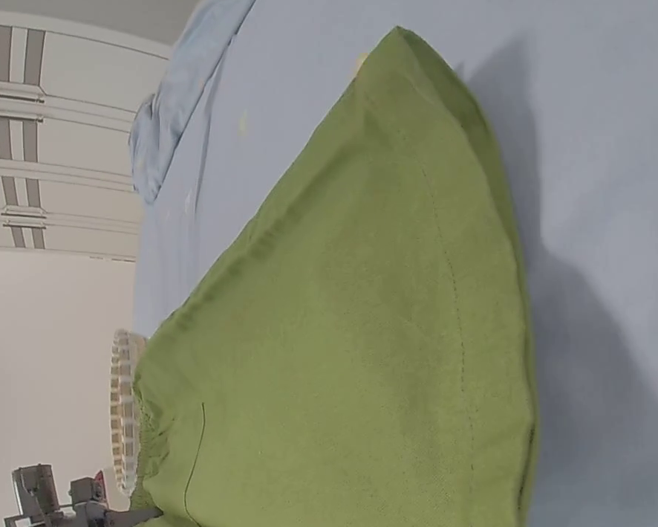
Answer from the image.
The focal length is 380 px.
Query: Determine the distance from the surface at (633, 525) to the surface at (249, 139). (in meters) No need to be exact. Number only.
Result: 0.40
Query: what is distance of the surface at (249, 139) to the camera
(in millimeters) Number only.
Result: 383
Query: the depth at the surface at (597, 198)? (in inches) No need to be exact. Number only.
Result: 4
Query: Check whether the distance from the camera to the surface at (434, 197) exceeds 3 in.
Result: Yes.
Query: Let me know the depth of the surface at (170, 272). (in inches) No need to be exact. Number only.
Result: 25
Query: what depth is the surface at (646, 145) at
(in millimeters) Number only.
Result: 81
